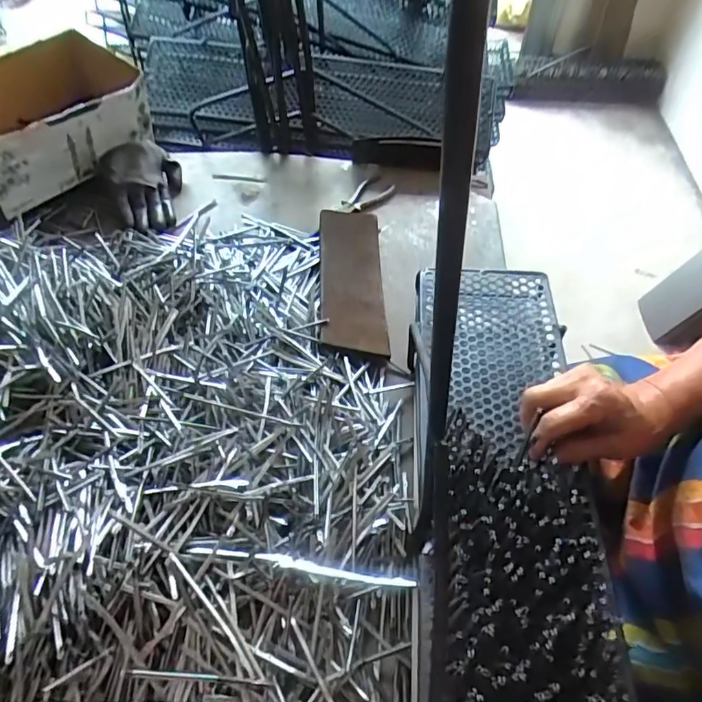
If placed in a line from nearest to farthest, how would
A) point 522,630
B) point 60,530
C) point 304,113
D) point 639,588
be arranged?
1. point 522,630
2. point 60,530
3. point 639,588
4. point 304,113

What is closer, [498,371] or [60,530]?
[60,530]

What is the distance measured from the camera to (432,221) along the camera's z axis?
30.23 inches

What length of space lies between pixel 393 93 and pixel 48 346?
29.40 inches

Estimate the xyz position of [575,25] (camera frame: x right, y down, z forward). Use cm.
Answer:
(91.5, -133.0, 209.2)

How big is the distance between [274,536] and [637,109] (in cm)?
242.6

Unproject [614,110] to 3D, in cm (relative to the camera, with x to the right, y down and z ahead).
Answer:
(110.4, -100.6, 214.9)

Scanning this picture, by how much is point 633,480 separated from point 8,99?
99.0cm

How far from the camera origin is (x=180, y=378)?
51.1 centimetres

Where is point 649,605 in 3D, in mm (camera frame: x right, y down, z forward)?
(272, 232, 467)

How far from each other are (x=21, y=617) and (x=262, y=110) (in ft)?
2.394

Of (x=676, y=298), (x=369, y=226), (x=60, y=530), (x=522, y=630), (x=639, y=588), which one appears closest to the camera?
(x=522, y=630)

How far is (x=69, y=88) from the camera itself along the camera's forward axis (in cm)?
81.5

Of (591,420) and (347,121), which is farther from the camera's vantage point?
(347,121)

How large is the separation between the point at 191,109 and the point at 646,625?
951 mm

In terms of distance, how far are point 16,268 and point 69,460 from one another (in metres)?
0.233

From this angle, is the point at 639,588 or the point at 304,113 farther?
the point at 304,113

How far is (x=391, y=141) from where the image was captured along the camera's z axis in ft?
2.751

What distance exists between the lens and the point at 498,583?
346mm

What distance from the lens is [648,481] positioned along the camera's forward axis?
502mm

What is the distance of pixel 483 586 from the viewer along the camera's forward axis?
345 mm

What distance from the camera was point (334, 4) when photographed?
39.80 inches

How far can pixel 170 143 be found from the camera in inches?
38.31
